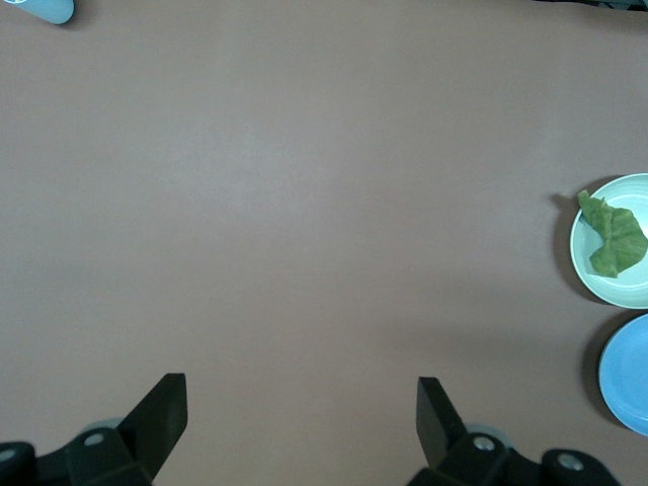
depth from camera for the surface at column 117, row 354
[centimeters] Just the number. 66.9
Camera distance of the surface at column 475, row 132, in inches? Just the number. 23.7
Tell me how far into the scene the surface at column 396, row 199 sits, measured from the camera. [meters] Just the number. 0.617
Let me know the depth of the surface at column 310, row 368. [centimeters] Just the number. 64.4
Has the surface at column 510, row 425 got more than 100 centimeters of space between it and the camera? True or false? false
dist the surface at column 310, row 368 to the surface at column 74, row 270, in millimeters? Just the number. 435
